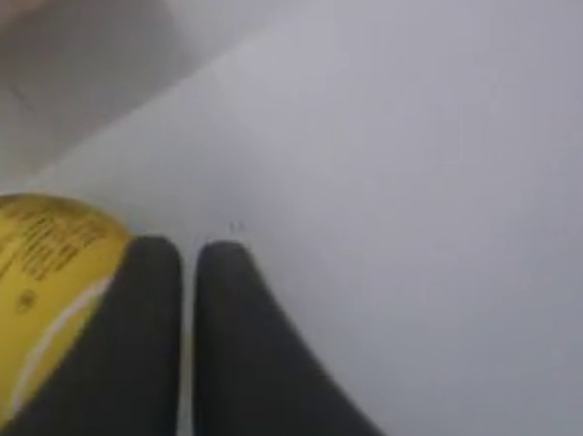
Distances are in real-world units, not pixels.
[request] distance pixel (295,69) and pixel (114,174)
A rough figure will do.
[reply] approximately 5cm
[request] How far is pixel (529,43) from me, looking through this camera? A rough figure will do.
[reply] approximately 26cm
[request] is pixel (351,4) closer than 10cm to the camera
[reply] no
